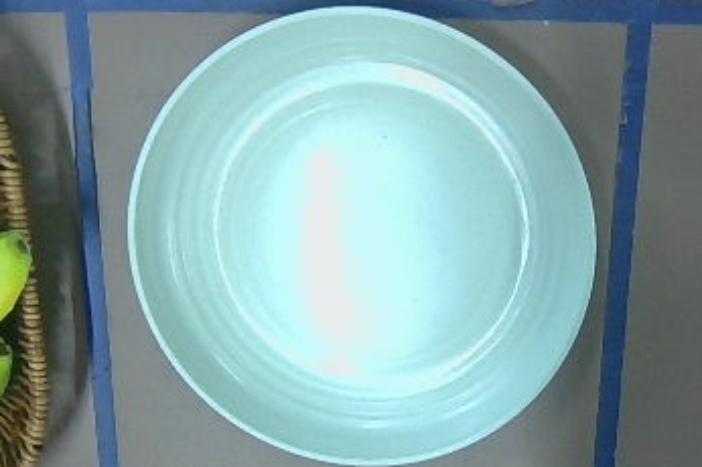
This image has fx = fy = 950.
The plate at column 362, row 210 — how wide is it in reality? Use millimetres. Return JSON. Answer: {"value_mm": 196}
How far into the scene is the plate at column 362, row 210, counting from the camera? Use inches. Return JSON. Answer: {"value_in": 16.2}
